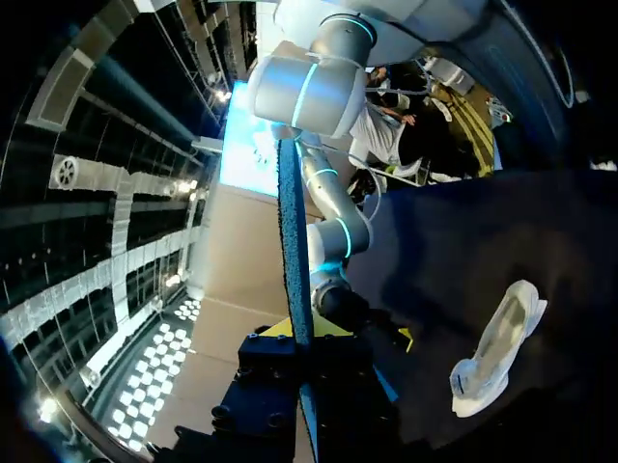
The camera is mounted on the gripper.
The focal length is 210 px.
the insole located at (293, 242) depth from viewpoint: 3 inches
true distance the surface at (145, 265) to the insole located at (293, 242): 259 inches
distance from camera to the surface at (145, 265): 180 inches
the surface at (298, 115) depth: 11 inches
the surface at (408, 369) depth estimate: 17 inches
viewer distance to the surface at (413, 189): 26 inches
distance from the surface at (253, 238) to the surface at (408, 369): 84 inches
further back: the surface at (398, 96) or the surface at (253, 238): The surface at (253, 238)
